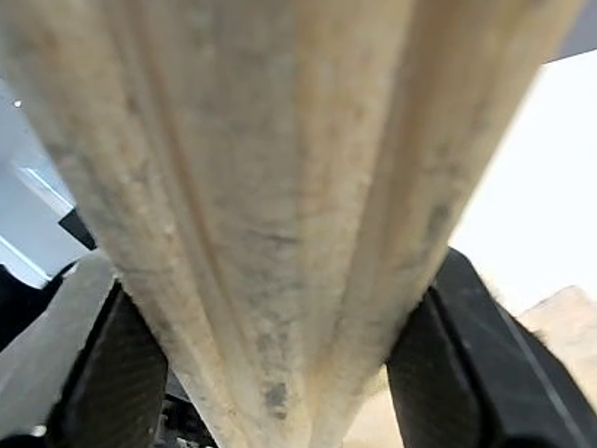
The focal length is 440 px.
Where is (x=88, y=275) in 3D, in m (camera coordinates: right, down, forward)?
(-0.033, 0.008, 0.068)

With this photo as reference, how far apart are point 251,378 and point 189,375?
0.038 ft

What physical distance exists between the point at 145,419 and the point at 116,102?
53 mm

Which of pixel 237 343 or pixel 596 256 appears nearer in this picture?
pixel 237 343

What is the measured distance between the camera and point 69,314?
0.062 m

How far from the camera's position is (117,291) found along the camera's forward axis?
0.216 ft

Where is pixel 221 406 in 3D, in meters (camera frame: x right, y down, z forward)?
(-0.016, 0.038, 0.093)

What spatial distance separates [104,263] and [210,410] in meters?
0.043

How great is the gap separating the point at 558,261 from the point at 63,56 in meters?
0.338

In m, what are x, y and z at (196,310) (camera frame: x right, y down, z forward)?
(-0.015, 0.013, 0.066)

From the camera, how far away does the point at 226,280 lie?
60mm

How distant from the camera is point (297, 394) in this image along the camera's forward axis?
88mm

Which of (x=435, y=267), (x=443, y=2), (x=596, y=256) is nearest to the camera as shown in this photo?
(x=443, y=2)

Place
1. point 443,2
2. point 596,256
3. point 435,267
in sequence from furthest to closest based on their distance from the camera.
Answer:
point 596,256 → point 435,267 → point 443,2

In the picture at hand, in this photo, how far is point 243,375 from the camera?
0.082 meters

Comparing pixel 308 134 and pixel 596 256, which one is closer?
pixel 308 134

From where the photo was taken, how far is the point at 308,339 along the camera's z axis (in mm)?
71

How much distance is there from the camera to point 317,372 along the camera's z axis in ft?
0.271

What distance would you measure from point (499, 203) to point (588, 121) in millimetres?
101

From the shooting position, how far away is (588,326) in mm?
234

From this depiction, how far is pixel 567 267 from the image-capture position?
30.2 centimetres

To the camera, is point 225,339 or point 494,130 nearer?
point 494,130
